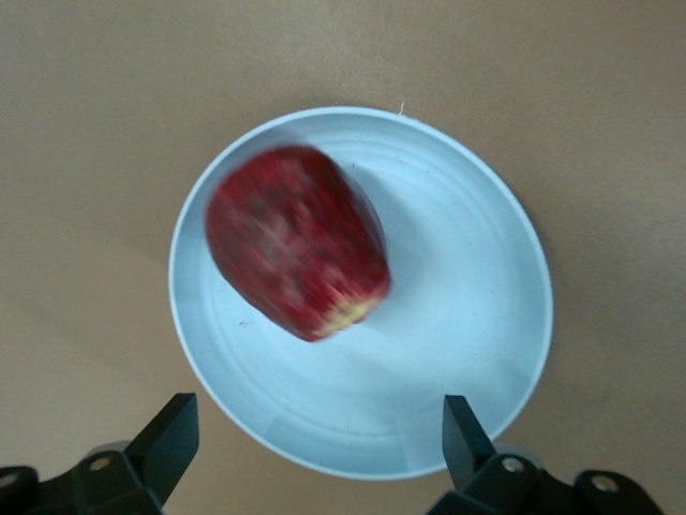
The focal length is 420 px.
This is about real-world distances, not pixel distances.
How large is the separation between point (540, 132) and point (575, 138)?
0.015m

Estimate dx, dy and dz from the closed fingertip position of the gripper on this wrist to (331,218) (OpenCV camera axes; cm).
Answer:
(0.5, -8.0, 0.1)

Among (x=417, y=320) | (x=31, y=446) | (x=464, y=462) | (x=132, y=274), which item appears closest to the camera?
(x=464, y=462)

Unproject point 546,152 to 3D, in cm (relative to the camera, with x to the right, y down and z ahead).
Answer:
(9.3, -5.1, 19.2)

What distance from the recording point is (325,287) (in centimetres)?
16.5

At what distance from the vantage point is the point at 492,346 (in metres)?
0.209

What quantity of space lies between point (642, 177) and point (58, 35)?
31.7cm

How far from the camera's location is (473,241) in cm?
19.9

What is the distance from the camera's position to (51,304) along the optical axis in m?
0.293

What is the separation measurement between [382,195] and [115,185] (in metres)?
0.167

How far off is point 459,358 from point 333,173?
0.118 metres

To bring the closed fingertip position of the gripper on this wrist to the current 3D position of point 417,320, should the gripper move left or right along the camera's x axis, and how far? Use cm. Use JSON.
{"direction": "right", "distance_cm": 4.8}

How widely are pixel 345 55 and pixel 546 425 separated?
0.222 metres

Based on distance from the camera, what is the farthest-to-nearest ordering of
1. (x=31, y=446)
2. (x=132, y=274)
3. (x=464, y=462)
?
(x=31, y=446)
(x=132, y=274)
(x=464, y=462)

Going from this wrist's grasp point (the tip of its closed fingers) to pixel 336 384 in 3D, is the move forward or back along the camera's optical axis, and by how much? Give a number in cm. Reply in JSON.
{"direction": "forward", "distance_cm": 7.9}

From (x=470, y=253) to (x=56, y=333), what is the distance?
29.3 centimetres

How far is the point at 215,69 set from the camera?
22.0 cm

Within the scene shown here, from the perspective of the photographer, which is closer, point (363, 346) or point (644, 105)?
point (644, 105)

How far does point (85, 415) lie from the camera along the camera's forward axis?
31.4 centimetres

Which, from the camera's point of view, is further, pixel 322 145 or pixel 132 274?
pixel 132 274

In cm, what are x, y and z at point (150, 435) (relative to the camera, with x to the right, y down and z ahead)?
(-5.8, 5.1, 12.1)

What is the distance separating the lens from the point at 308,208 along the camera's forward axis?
16.4 centimetres

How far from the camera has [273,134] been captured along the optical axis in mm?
199

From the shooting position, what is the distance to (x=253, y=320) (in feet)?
0.812

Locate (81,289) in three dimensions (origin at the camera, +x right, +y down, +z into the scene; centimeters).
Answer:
(-18.1, 1.8, 28.2)

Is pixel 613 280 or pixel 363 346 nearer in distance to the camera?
pixel 613 280

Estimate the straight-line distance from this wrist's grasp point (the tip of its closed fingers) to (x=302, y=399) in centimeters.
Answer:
8.8
